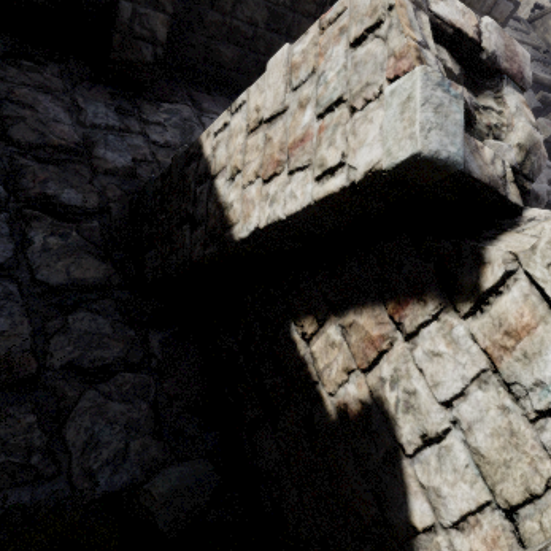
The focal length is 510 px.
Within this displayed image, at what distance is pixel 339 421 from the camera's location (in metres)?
3.78

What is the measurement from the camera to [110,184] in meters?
7.08

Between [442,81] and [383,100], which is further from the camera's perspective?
[383,100]

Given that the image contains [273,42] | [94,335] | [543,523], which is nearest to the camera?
[543,523]

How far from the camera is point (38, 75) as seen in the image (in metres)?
8.03

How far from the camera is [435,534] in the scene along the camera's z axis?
2.99m

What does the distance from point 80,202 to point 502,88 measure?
5.13 m

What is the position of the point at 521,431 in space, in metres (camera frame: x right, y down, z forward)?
(1.30, 0.82, 2.47)

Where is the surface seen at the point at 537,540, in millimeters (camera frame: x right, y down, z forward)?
(1359, 1379, 2399)

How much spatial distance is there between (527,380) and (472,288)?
585 mm

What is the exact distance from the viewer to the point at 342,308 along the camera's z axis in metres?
3.71

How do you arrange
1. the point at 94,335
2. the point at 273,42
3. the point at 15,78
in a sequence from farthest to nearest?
1. the point at 273,42
2. the point at 15,78
3. the point at 94,335

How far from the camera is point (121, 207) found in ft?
22.6

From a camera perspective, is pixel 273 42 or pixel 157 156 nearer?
pixel 157 156

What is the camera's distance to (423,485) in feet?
10.1

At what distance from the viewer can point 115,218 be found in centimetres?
671

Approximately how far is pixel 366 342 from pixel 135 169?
5082 millimetres

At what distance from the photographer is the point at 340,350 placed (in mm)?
3737

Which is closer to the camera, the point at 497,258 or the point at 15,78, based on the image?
the point at 497,258

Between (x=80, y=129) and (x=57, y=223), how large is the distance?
6.20 feet

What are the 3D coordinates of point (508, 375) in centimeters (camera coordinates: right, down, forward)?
(125, 53, 253)

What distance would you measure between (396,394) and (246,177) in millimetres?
1977

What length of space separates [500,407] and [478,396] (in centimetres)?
15
